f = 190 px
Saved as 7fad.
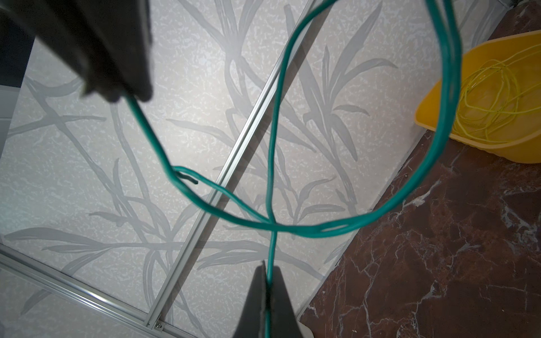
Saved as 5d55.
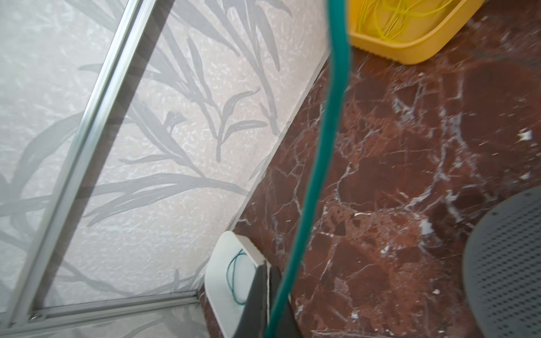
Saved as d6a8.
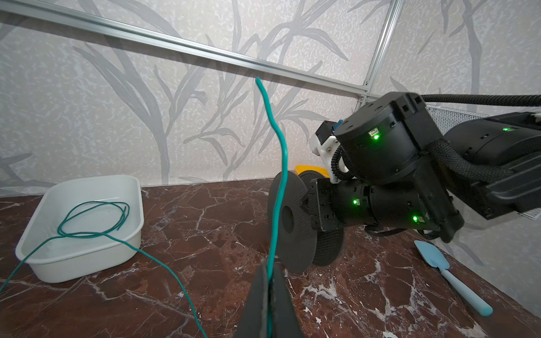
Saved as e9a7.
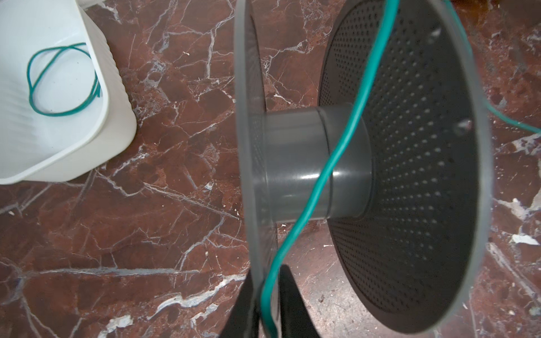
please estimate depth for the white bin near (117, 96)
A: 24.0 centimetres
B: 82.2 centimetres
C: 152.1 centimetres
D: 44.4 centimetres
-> A
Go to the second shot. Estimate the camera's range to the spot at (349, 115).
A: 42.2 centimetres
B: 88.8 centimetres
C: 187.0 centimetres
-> A
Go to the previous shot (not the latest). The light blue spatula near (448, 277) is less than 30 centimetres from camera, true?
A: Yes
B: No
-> B
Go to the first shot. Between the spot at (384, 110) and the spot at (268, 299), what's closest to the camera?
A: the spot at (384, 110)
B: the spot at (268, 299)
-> B
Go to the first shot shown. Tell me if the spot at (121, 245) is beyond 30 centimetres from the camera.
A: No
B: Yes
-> B
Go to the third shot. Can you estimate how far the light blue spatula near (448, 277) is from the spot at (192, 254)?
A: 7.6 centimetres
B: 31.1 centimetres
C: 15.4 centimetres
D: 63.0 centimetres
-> D
